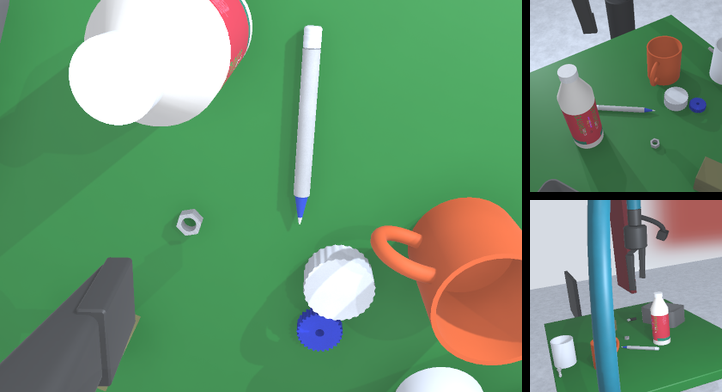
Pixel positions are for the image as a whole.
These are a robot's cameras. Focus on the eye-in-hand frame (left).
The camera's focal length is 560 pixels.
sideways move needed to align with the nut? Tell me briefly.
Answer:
Just about 7.2 cm left.
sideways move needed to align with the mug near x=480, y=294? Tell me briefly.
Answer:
Just about 13.7 cm right.
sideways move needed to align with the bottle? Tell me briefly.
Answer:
Just about 5.5 cm left.
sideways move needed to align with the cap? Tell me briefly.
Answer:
Just about 3.6 cm right.
